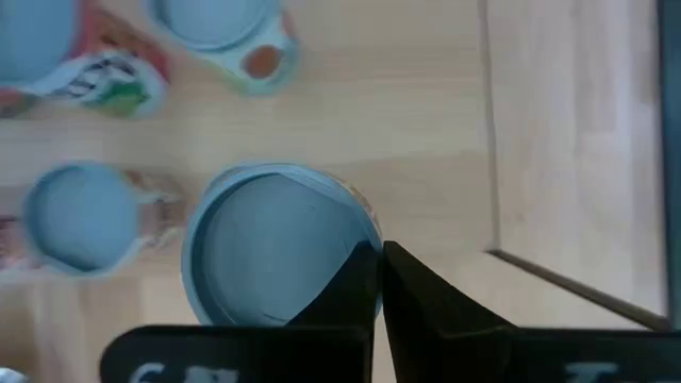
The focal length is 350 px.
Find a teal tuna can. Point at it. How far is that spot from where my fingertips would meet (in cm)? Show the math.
Where the fingertips would meet: pixel (375, 255), depth ~ 11.0 cm
Teal tuna can: pixel (282, 219), depth ~ 11.4 cm
Forward = object depth - fingertip depth = 11.4 - 11.0 = 0.4 cm
Right of the fingertips ~ -3.0 cm
Down from the fingertips ~ -1.1 cm
Distance = sqrt(forward**2 + right**2 + down**2) = sqrt(0.4**2 + (-3.0)**2 + (-1.1)**2) = 3.2 cm
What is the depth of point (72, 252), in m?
0.195
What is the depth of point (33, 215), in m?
0.190
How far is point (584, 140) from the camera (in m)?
0.290
